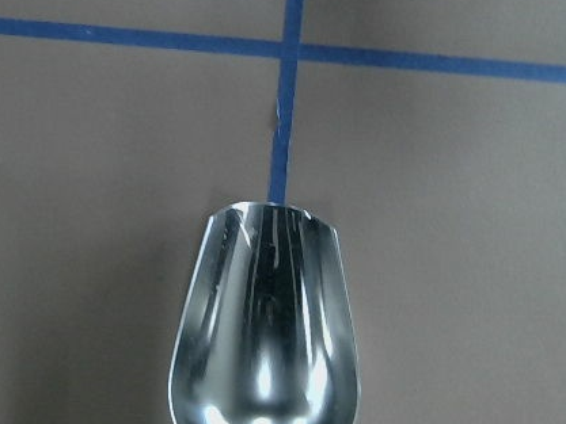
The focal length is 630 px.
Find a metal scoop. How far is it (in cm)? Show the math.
Position in the image: (262, 379)
Edges: (172, 359), (358, 390)
Span in pixels = √((358 - 172)² + (390 - 359)²) = 189 px
Real span ≈ 9.9 cm
Depth = focal length × real span / span in pixels = 630 × 9.9 / 189 = 33.0 cm
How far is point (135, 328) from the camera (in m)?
0.359
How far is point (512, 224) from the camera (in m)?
0.356
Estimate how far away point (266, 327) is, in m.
0.334
